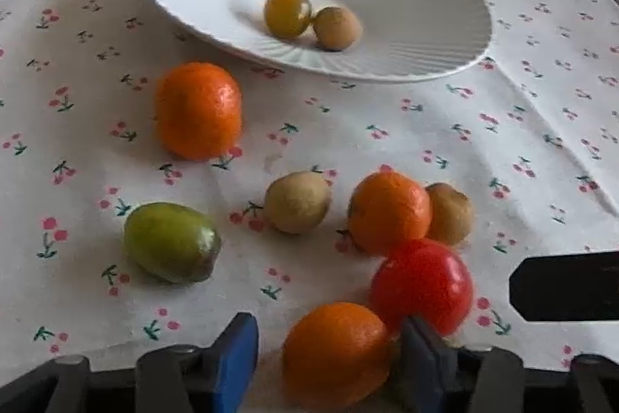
If the orange @ (x=196, y=95) and the small brown fruit @ (x=297, y=202) swapped places, which way would the small brown fruit @ (x=297, y=202) have to move across the image, right or left? -> left
Which way should the wrist shift in the image, right or left, to go from hovering above the small brown fruit @ (x=297, y=202) to hovering above the orange @ (x=196, y=95)? -> left
Counting pixel rows from the top of the image, which of the small brown fruit @ (x=297, y=202) or the orange @ (x=196, y=95) has the higher row index? -> the small brown fruit
